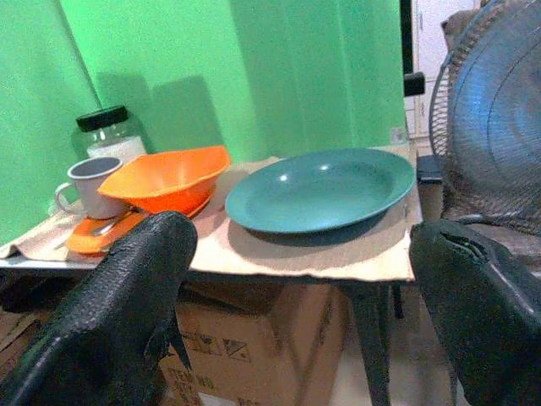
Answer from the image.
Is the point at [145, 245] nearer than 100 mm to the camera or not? Yep
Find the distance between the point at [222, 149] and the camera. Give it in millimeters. 544 mm or so.
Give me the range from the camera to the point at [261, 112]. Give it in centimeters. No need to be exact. Roughly 61 cm.
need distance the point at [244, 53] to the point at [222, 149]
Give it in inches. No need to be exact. I'd say 7 in.
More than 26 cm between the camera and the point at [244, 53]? Yep
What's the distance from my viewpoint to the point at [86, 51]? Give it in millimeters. Estimated at 668 mm.
